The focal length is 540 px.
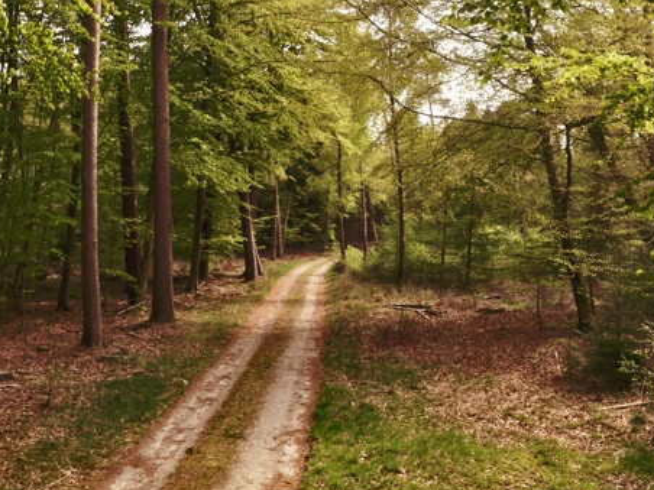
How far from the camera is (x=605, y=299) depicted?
15855 mm

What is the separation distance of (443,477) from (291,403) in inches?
175

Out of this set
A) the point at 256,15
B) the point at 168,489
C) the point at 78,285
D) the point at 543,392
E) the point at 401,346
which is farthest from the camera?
the point at 78,285

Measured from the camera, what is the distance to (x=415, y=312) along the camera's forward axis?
68.4ft

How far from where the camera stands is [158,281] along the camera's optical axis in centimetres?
1845

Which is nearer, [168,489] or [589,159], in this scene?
[168,489]

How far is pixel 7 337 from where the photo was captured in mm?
17809

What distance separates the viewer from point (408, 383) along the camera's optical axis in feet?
44.6

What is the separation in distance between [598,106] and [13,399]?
14.2 metres

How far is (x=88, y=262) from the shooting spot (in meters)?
14.8

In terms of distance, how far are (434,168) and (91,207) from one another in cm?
979

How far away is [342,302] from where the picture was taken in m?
23.7

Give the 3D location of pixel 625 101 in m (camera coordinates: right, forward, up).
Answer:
(3.24, 5.64, 1.56)

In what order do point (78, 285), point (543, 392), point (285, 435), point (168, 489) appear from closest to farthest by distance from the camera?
point (168, 489) < point (285, 435) < point (543, 392) < point (78, 285)

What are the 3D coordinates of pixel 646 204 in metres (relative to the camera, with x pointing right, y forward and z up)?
(3.12, 5.07, 0.40)

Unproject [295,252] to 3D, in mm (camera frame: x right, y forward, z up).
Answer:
(-3093, 55967, -748)

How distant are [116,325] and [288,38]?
12.4 meters

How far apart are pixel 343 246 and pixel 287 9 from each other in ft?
74.4

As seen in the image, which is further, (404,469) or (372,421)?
(372,421)

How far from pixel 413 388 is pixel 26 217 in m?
12.7

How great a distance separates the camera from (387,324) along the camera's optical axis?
1924 centimetres

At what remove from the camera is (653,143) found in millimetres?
13242

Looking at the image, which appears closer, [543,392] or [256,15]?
[543,392]
